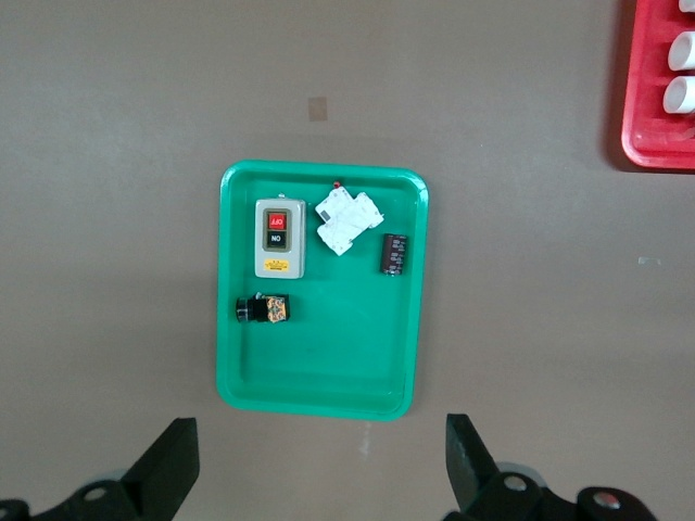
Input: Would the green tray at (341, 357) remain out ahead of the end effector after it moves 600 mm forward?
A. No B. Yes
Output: A
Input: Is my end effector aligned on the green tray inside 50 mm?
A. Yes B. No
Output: B
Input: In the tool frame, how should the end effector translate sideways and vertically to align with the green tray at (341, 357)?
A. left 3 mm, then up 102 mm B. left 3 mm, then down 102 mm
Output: B
